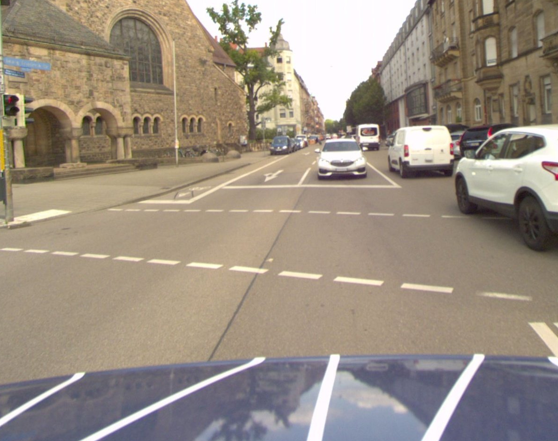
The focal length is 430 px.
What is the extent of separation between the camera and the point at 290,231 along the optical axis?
7.98m

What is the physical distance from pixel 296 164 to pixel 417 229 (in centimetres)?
1977

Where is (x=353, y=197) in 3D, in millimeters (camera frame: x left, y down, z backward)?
(-2060, -617, -11441)

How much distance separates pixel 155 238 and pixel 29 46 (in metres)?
17.7

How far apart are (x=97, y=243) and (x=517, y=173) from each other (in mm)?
7396

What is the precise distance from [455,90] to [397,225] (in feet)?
104

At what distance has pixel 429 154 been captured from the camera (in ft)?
43.2

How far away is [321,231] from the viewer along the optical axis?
25.6 ft

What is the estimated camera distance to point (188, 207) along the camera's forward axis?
41.3ft

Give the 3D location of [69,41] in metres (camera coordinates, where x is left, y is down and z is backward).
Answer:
(10.89, -9.43, -22.70)

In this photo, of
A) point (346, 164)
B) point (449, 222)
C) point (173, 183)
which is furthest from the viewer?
point (173, 183)

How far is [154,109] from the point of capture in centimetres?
3641

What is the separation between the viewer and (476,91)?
31713 mm

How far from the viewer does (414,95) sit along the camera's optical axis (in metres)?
53.1

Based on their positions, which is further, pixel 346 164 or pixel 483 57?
pixel 483 57

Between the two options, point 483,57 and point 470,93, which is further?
point 470,93

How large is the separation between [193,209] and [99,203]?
382cm

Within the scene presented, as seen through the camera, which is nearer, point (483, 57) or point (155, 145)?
point (483, 57)

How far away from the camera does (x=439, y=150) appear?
13.1m

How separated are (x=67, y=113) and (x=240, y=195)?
45.8 feet

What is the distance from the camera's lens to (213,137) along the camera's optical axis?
42614mm

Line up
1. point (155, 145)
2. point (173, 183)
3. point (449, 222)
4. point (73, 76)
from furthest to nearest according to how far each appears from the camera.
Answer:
point (155, 145)
point (73, 76)
point (173, 183)
point (449, 222)

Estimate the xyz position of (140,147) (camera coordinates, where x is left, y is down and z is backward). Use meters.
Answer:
(10.92, -6.02, -35.53)
